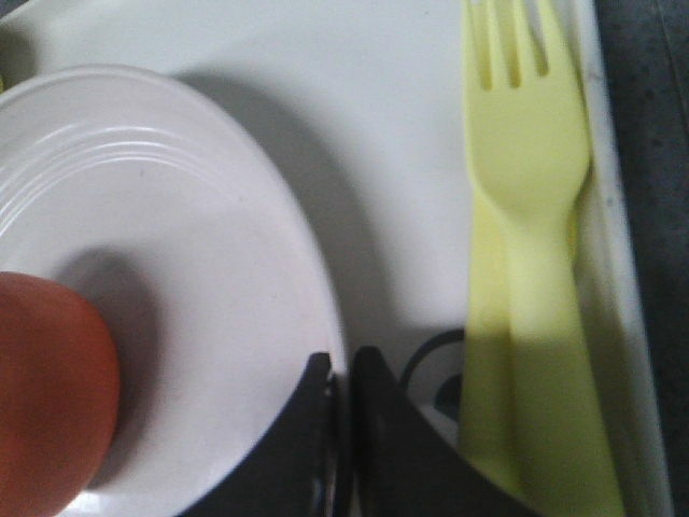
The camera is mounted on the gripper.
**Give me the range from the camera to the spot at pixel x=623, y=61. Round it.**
12 cm.

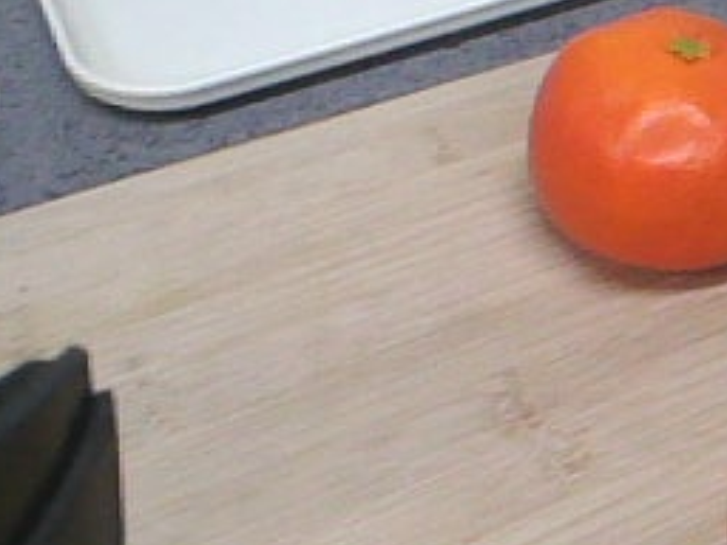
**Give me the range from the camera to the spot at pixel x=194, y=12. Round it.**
48 cm.

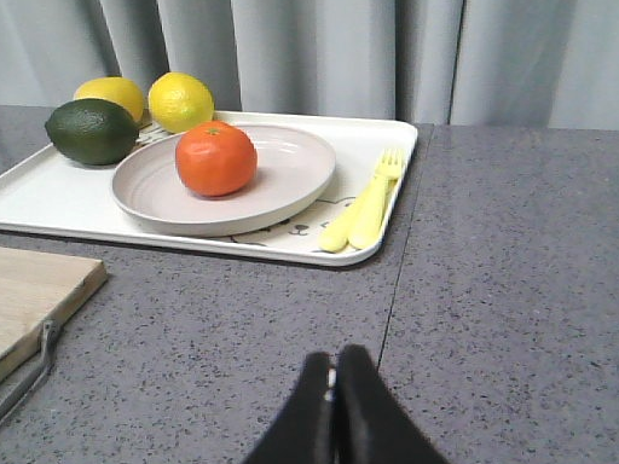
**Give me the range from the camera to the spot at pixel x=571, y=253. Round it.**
44 cm.

